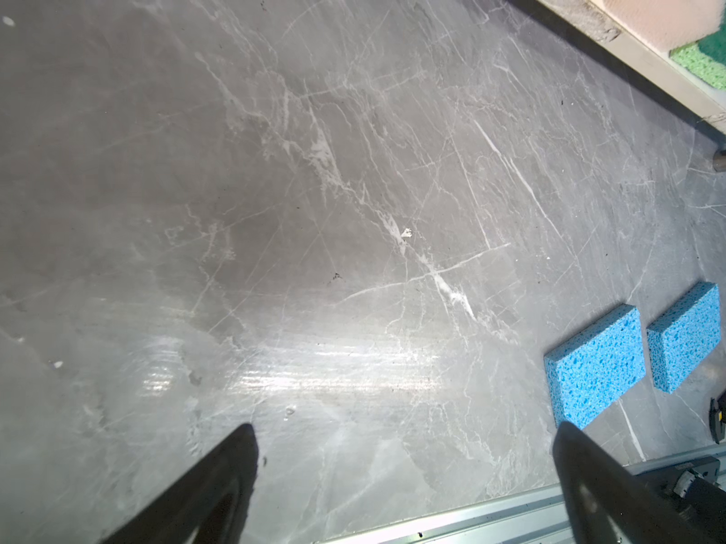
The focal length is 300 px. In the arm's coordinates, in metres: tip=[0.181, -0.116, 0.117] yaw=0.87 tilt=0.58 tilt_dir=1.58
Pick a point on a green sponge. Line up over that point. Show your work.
Green sponge: pixel (724, 57)
Spot straight below the gripper: (332, 339)
Error right in the picture ~ 0.244 m
Error up in the picture ~ 0.167 m
Picture right, in the arm's axes = (cos(yaw), sin(yaw)) = (cos(0.87), sin(0.87)) = (0.645, 0.764)
Picture up, in the arm's axes = (-sin(yaw), cos(yaw)) = (-0.764, 0.645)
Move = error right * picture right + error up * picture up = 0.244 * (0.645, 0.764) + 0.167 * (-0.764, 0.645) = (0.030, 0.294) m
Goal = tip + move = (0.181, -0.116) + (0.030, 0.294) = (0.211, 0.178) m
Length of the move = sqrt(0.030**2 + 0.294**2) = 0.296 m
Lined up before moving (within 0.02 m)? 0.296 >= 0.02, so no
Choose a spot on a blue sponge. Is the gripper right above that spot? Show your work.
Blue sponge: pixel (594, 367)
Spot straight below the gripper: (332, 339)
Error right in the picture ~ 0.234 m
Error up in the picture ~ -0.055 m
Picture right, in the arm's axes = (cos(yaw), sin(yaw)) = (cos(0.87), sin(0.87)) = (0.645, 0.764)
Picture up, in the arm's axes = (-sin(yaw), cos(yaw)) = (-0.764, 0.645)
Move = error right * picture right + error up * picture up = 0.234 * (0.645, 0.764) + (-0.055) * (-0.764, 0.645) = (0.193, 0.143) m
Goal = tip + move = (0.181, -0.116) + (0.193, 0.143) = (0.374, 0.027) m
Length of the move = sqrt(0.193**2 + 0.143**2) = 0.240 m
Lined up (within 0.02 m)? 0.240 >= 0.02, so no
